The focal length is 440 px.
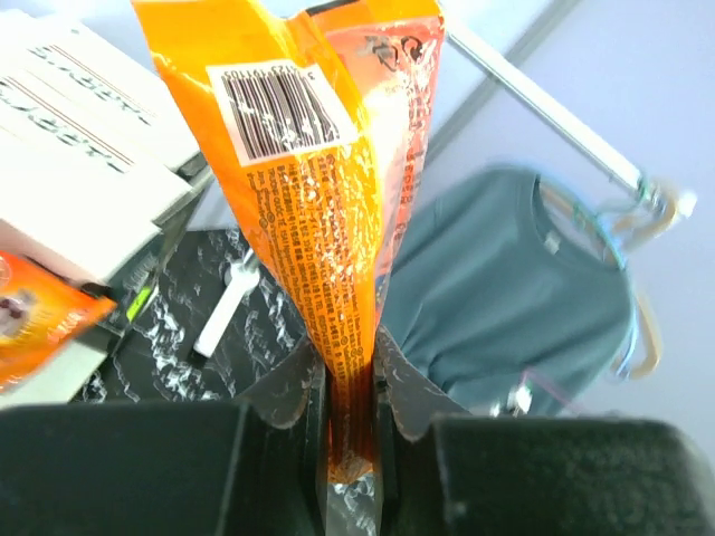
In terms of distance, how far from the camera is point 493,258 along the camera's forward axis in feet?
2.54

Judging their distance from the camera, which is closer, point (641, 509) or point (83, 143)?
point (641, 509)

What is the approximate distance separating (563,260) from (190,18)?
0.73m

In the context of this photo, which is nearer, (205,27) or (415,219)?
(205,27)

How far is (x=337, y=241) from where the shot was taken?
9.4cm

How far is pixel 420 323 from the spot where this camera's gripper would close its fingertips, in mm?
757

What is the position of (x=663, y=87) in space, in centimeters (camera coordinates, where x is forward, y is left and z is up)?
(75.3, -53.2, 32.3)

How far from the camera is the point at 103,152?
29.5 centimetres

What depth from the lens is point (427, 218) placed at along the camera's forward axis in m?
0.85

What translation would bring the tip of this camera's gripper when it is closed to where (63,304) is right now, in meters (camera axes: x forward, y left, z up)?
(0.080, 0.156, 0.002)

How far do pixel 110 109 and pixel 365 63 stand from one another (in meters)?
0.30

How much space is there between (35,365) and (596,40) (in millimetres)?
971

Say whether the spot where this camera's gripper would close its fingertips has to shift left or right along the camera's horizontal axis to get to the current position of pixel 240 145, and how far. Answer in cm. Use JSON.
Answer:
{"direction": "left", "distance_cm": 2.1}

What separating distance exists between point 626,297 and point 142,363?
2.345ft

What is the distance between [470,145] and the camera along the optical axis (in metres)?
0.99

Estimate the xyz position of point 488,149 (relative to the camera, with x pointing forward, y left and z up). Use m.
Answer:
(0.965, -0.288, 0.274)

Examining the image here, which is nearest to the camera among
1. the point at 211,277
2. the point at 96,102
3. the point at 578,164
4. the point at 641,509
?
the point at 641,509

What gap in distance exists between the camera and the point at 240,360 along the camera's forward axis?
712 mm

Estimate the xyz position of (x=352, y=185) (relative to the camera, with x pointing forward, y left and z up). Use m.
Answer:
(0.092, 0.001, 0.018)

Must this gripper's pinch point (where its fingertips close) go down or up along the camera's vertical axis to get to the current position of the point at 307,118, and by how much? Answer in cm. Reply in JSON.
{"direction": "up", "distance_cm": 5.0}

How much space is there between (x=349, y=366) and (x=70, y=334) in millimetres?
189

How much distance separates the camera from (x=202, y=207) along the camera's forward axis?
0.78 metres

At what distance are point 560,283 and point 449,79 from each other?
45.7cm

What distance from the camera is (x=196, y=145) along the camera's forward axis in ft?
1.17

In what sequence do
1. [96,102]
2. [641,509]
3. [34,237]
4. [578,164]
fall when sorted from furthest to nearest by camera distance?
[578,164], [96,102], [34,237], [641,509]

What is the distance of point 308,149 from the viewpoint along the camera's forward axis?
0.09 m

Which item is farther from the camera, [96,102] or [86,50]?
[86,50]
